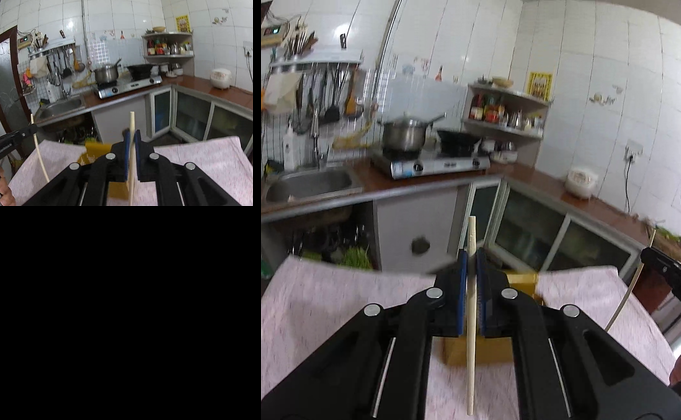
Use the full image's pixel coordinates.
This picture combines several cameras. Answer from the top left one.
Give me the range from the camera to the pink-clothed table seen at column 217, row 160.
In camera coordinates, the pink-clothed table seen at column 217, row 160 has a depth of 0.31 m.
Distance from camera to point column 139, row 49: does it exceed 3 m?
no
How far is point column 95, row 47 away from the pink-clothed table seen at column 217, row 160?
The segment joining point column 95, row 47 and the pink-clothed table seen at column 217, row 160 has a length of 1.55 m.
What's the camera's distance to point column 207, row 111?
In camera coordinates, point column 207, row 111 has a depth of 0.94 m.
I want to know how far point column 50, row 177 is from point column 139, row 49.
distance from point column 50, row 177 to point column 139, row 49 is roughly 1.75 m
